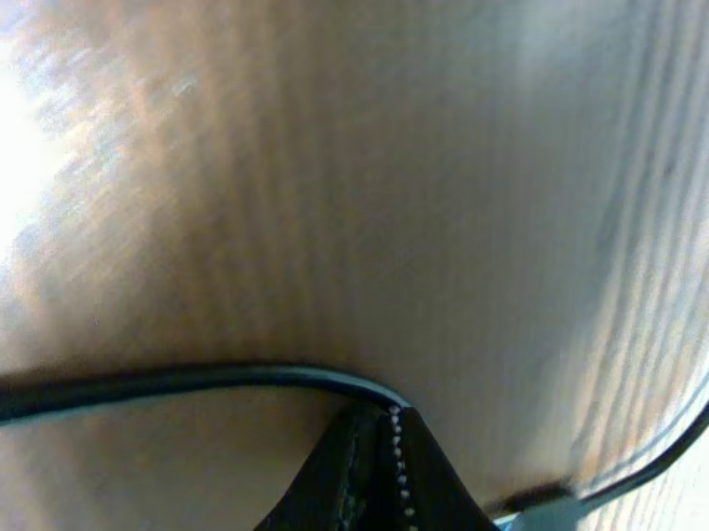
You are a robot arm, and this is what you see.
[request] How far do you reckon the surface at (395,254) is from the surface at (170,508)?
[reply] 2.4 in
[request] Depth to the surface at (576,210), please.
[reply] 4.3 in
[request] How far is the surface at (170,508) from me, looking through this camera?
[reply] 3.4 in
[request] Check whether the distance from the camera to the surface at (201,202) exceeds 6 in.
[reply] nope
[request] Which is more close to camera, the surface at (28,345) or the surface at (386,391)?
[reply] the surface at (28,345)
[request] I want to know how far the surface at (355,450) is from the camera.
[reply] 3.2 in
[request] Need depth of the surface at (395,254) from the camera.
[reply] 3.5 in
